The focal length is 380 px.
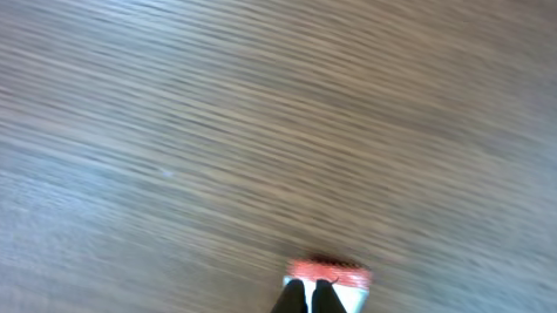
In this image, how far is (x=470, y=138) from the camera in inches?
5.15

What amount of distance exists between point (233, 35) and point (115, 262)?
11.6 cm

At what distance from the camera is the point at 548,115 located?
12.3 cm

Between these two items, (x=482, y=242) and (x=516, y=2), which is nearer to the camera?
(x=516, y=2)

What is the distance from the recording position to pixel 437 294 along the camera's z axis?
0.154 meters

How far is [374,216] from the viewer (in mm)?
147

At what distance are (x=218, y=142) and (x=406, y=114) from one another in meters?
0.071

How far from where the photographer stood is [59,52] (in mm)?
149

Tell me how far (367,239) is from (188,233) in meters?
0.076

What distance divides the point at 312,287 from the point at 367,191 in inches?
1.96

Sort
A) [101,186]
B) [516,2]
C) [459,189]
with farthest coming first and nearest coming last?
[101,186] → [459,189] → [516,2]

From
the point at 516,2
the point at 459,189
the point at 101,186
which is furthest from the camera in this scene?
the point at 101,186

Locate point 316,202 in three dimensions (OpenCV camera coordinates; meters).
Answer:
(0.015, 0.018, 0.150)

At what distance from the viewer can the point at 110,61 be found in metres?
0.146

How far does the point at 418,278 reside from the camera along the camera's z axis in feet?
0.502

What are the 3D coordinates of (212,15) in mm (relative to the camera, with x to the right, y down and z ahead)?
(-22, -49, 134)

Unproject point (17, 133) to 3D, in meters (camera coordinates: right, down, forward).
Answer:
(-0.107, -0.010, 0.164)

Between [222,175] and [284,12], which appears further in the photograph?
[222,175]

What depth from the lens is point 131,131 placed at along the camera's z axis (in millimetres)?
154

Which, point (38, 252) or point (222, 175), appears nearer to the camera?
point (222, 175)

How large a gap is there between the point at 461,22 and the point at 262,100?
73mm

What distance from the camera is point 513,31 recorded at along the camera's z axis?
0.384ft

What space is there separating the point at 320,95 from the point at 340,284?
0.080 metres
